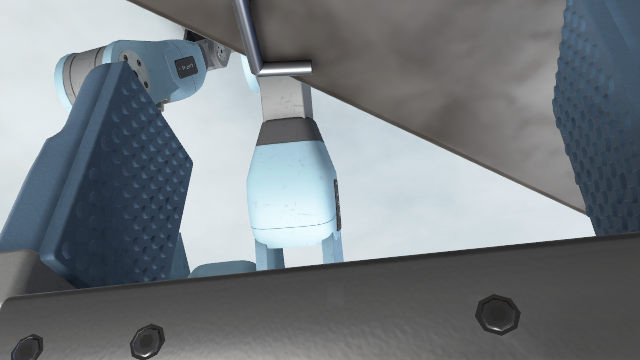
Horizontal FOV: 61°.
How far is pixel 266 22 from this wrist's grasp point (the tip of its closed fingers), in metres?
0.225

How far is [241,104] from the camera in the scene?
66.60 inches

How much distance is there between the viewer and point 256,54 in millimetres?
343

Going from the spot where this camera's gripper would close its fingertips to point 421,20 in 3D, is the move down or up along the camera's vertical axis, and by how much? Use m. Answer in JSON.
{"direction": "up", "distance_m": 0.075}

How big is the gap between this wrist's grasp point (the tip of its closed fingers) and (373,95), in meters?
0.259

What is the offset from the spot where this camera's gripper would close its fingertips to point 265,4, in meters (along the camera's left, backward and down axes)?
(0.039, -0.198, -0.083)

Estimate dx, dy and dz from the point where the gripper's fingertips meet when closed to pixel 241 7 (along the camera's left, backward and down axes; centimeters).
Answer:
(5.1, -18.1, -7.6)

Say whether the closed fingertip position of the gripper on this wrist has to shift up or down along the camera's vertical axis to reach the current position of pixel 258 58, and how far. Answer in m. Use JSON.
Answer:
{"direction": "up", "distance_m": 0.055}

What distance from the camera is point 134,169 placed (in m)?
0.121

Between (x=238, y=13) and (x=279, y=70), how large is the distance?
0.052 meters

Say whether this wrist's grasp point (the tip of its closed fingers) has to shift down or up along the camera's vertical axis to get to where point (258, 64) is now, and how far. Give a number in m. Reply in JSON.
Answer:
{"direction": "up", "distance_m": 0.052}

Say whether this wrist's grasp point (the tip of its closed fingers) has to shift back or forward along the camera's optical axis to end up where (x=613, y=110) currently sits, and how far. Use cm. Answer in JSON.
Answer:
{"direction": "back", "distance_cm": 4.0}

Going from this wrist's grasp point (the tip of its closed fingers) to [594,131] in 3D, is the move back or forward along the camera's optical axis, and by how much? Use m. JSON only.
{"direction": "back", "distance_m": 0.029}

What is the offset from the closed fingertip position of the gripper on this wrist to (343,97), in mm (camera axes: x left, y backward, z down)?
(-10, -257, -36)

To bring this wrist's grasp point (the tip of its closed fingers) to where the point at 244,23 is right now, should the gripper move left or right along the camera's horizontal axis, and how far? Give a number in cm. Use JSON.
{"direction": "left", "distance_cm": 5.1}

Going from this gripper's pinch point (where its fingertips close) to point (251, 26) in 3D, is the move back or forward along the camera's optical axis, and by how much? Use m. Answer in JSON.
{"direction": "forward", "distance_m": 0.195}

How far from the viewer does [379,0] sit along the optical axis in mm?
324

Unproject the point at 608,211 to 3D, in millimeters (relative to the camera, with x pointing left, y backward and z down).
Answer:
(-54, -101, 6)
